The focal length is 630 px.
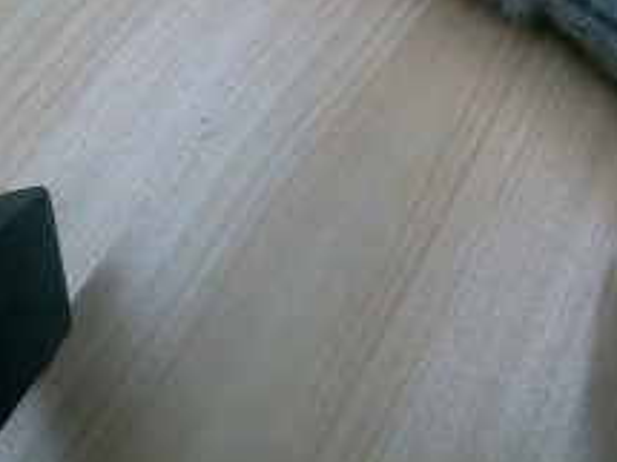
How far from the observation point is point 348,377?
92 millimetres

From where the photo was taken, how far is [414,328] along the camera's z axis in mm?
95

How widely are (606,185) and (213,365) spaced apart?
7.1 cm

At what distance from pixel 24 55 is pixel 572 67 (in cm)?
10.1

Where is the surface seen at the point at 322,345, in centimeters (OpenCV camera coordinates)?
(0.2, 1.7, 9.4)

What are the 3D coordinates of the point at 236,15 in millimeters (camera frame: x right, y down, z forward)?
(-13, -41, 117)

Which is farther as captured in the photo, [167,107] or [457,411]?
[167,107]

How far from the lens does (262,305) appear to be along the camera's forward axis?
0.317 feet

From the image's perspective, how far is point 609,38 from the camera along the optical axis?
10.6cm

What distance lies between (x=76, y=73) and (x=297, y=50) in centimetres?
4.0

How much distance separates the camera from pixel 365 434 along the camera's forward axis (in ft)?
0.293

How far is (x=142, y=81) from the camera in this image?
112mm

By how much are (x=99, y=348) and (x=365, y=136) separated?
5.5 cm

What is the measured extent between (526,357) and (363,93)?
0.052 meters

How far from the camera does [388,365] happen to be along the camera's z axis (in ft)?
0.304

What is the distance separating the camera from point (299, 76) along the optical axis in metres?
0.112

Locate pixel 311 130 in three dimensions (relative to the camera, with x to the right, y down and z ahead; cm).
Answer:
(0.1, -1.7, 10.8)

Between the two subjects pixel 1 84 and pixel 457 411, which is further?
pixel 1 84

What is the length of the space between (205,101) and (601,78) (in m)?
0.072

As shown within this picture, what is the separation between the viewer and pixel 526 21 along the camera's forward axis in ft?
0.379

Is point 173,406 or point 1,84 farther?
point 1,84
